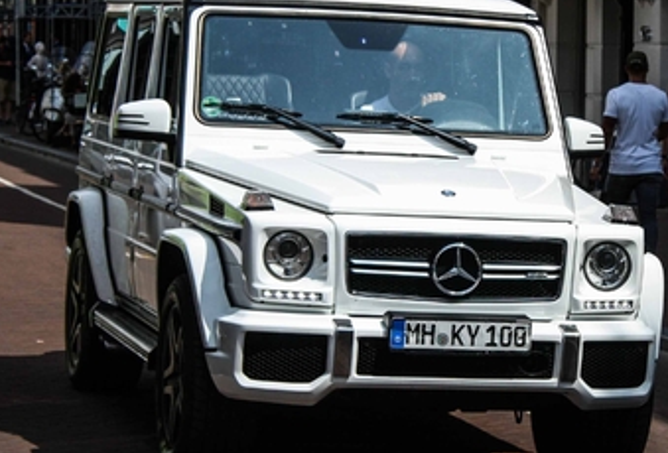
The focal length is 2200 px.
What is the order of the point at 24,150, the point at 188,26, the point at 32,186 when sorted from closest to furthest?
1. the point at 188,26
2. the point at 32,186
3. the point at 24,150

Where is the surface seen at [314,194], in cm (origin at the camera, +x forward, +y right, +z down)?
(808, -7, -12)

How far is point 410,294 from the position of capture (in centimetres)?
798

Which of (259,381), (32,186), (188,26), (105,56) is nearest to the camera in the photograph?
(259,381)

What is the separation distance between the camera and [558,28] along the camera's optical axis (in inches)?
1196

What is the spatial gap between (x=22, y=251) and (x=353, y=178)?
437 inches

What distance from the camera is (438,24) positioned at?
9.50 metres

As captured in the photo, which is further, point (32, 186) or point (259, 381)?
point (32, 186)

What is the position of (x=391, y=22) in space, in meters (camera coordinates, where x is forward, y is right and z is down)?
(9.45, 0.25, -0.87)

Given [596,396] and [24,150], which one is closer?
[596,396]

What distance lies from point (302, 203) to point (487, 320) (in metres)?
0.80

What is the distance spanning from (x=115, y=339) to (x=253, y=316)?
1.97 m

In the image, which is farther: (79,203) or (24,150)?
(24,150)

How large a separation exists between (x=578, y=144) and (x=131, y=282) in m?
2.11

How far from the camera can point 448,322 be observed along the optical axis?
7.92 metres

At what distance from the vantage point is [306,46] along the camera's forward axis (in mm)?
9318

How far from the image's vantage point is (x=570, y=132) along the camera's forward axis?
367 inches

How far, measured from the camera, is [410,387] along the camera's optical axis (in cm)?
792

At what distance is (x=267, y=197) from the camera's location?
8.03 m

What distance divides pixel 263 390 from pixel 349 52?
6.56ft

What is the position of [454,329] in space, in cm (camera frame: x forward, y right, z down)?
(792, 43, 37)

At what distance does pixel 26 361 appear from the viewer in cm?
1194

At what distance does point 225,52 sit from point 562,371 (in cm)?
220
